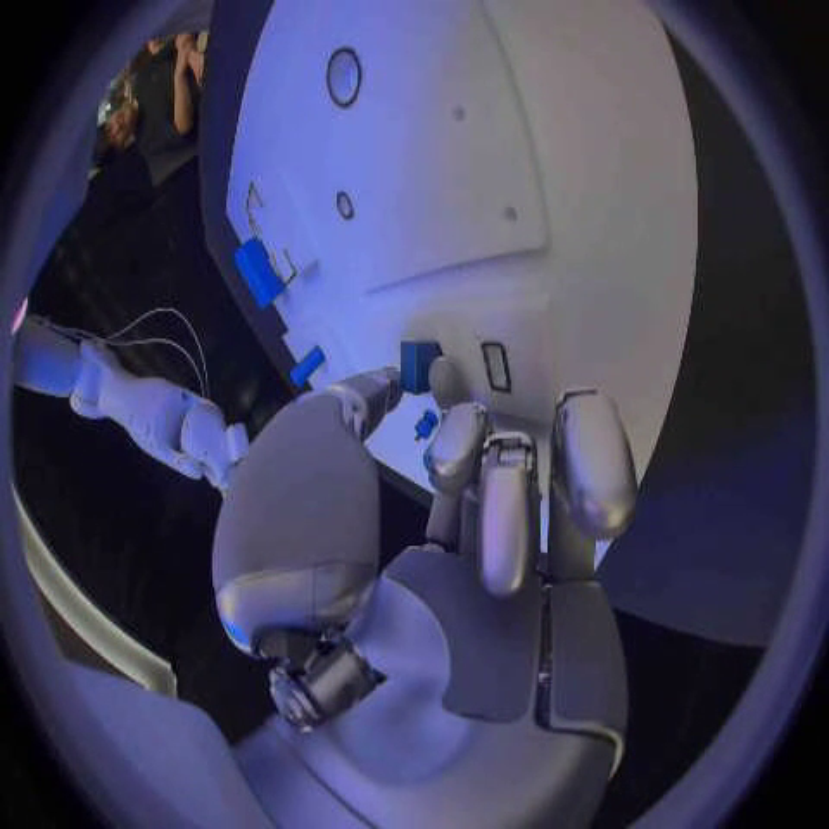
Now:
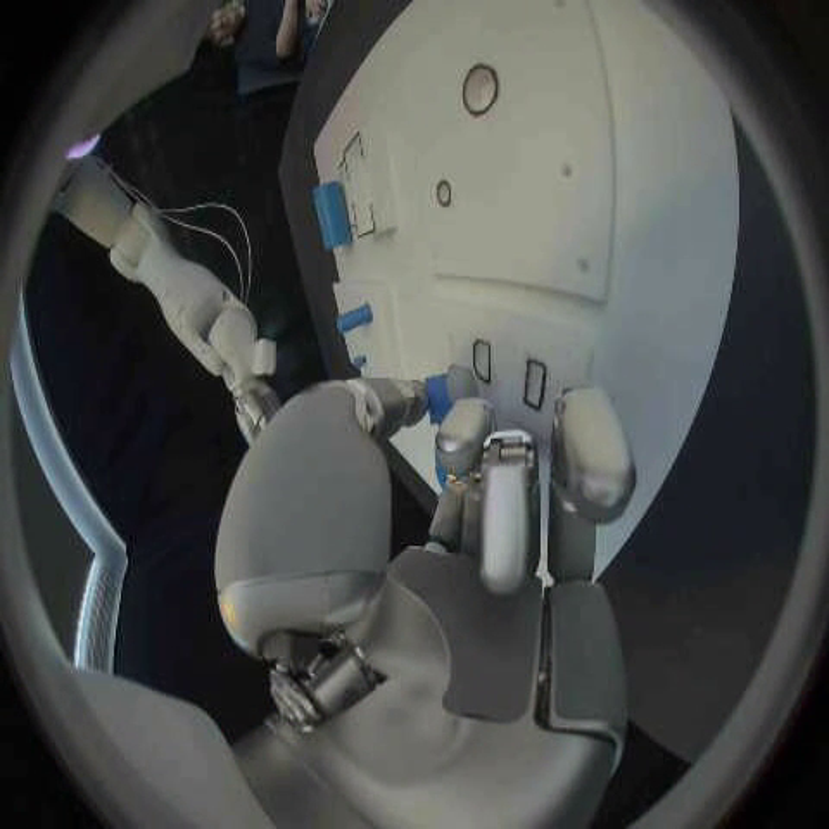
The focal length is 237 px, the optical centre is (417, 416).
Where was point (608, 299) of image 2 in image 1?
[551, 242]
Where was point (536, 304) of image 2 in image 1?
[473, 281]
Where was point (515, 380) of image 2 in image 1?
[476, 369]
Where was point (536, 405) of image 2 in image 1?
[504, 387]
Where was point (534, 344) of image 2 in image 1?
[484, 324]
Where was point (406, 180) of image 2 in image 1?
[310, 208]
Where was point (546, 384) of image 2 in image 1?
[509, 363]
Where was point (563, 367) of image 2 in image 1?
[522, 338]
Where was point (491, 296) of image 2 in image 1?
[425, 291]
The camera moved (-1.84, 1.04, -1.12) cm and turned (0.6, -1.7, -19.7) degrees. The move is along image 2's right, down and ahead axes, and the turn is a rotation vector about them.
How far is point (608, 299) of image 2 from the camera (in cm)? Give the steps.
In image 1: (551, 242)
Lens distortion: too large to triangulate
Depth by eye ≈ 7.4 cm
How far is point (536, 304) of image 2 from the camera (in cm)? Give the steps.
In image 1: (473, 281)
Lens distortion: too large to triangulate
Depth by eye ≈ 10.4 cm
